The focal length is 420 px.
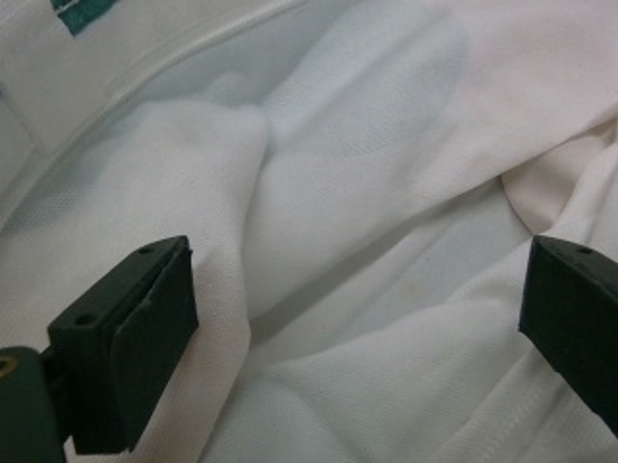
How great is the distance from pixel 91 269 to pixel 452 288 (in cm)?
13.3

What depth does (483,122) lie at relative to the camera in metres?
0.168

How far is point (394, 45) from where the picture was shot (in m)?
0.171

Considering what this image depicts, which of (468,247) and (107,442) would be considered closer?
(107,442)

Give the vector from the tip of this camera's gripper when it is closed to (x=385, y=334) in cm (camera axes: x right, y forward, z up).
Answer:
(1.1, 1.0, -2.3)

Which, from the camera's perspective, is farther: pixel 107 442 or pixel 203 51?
pixel 203 51

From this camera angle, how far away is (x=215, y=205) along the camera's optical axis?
12.1 centimetres

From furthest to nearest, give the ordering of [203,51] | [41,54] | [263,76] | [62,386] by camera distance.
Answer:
[263,76] > [203,51] > [41,54] > [62,386]

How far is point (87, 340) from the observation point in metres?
0.061

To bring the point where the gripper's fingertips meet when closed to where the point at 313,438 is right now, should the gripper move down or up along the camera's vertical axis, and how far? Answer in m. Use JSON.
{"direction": "down", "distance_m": 0.050}

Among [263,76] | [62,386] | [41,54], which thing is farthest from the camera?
[263,76]

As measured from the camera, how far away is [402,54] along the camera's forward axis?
0.554 feet

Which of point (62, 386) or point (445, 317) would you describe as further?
point (445, 317)

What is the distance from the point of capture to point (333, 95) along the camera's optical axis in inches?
6.70

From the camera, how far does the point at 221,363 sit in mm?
97

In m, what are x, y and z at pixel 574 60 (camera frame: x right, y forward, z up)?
(0.112, 0.173, 0.072)

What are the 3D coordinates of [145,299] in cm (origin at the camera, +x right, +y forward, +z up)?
(-2.8, 7.3, -1.2)

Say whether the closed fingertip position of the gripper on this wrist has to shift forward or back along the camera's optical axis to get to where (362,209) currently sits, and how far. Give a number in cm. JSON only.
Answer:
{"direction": "forward", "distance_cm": 4.3}

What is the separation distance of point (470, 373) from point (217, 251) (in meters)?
0.074

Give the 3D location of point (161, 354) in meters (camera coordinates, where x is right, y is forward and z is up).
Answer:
(-0.027, 0.078, -0.023)

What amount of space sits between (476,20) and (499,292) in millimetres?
116

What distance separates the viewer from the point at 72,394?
0.209ft

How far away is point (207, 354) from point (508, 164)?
5.59 inches

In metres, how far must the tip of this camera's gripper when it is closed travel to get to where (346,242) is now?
0.042

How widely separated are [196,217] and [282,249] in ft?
0.123

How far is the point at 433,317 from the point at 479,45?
115 millimetres

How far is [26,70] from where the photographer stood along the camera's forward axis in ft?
0.331
